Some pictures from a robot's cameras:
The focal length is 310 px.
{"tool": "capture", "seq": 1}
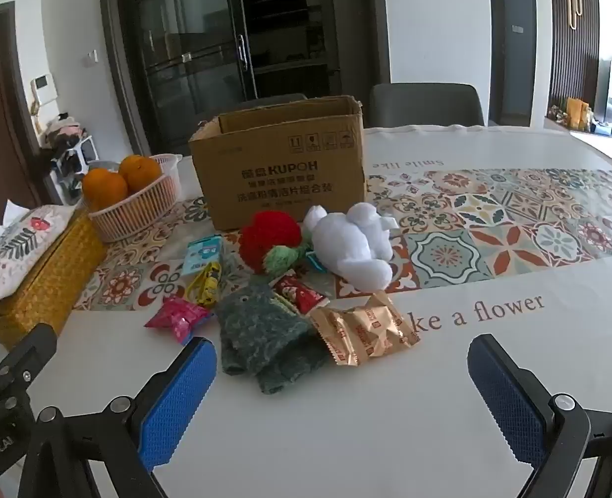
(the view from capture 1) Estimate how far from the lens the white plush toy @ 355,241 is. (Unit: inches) 12.4 in
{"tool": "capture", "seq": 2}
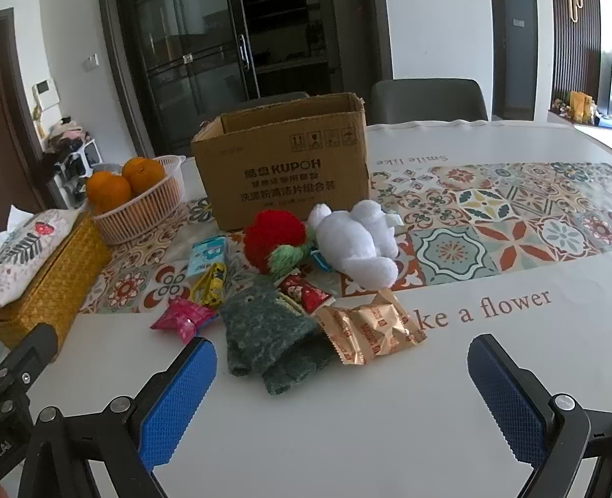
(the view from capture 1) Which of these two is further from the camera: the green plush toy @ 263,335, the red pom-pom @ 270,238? The red pom-pom
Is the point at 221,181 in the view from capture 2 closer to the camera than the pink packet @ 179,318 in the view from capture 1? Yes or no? No
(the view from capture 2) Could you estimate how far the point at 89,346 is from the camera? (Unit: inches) 12.9 in
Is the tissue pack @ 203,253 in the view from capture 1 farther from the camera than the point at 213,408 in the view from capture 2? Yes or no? Yes
